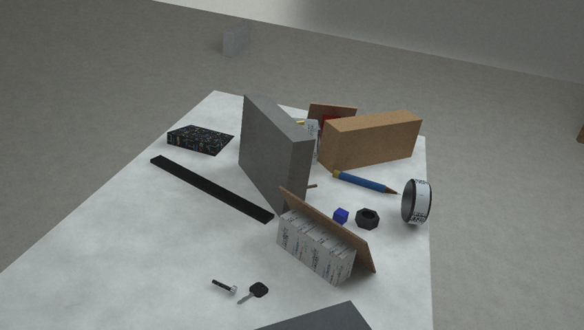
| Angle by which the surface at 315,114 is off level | 72 deg |
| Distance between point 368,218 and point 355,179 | 14 centimetres |
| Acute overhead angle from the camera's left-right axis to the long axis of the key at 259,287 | 47 deg |
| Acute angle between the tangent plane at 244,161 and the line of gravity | 0 deg |
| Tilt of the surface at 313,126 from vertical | 36 deg |
